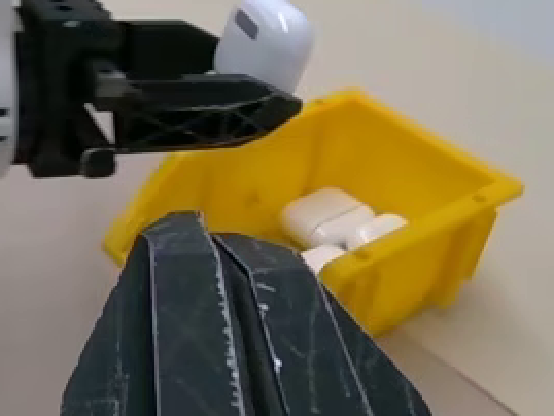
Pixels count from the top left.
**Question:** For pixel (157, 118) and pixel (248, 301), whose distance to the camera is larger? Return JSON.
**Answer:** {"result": "pixel (157, 118)"}

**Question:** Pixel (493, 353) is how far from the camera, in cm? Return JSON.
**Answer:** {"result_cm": 42}

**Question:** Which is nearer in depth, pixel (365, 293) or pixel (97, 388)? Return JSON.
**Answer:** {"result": "pixel (97, 388)"}

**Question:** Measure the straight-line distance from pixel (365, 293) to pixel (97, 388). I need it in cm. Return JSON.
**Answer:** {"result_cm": 30}

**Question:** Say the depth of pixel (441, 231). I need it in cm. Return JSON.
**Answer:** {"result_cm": 38}

